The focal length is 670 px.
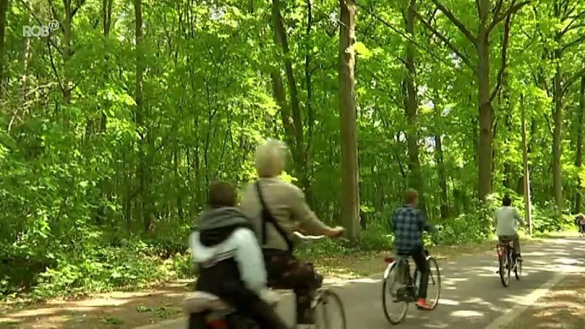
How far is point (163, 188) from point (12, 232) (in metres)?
9.60

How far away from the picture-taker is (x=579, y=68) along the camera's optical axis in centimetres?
4638

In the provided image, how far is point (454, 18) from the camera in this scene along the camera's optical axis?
94.0 ft

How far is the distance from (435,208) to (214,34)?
29531 mm

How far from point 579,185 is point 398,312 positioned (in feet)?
159

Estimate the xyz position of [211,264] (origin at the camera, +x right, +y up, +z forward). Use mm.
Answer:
(-542, -670, 4484)

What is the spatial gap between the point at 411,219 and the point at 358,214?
11.2 metres

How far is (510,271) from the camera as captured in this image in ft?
46.0

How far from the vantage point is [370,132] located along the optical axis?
35156 mm

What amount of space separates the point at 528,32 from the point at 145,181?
860 inches

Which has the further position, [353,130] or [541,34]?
[541,34]

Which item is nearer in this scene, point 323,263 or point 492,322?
point 492,322

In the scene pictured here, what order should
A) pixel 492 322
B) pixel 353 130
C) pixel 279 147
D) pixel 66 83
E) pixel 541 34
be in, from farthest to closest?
pixel 541 34 > pixel 353 130 > pixel 66 83 > pixel 492 322 > pixel 279 147

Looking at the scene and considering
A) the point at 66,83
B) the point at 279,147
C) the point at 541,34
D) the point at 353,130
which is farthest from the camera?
the point at 541,34

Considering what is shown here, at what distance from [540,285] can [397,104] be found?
21.3m

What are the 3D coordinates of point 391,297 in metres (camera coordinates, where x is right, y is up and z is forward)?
(1.42, -1.90, 9.59)

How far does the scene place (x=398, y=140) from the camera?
3659 centimetres

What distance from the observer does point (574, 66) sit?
4628cm

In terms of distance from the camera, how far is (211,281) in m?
4.53

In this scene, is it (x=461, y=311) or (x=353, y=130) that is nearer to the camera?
(x=461, y=311)

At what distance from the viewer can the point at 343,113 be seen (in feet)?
68.1

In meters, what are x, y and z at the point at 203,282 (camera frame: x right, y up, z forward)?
(-0.61, -0.81, 4.57)

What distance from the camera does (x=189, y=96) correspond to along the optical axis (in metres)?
21.7
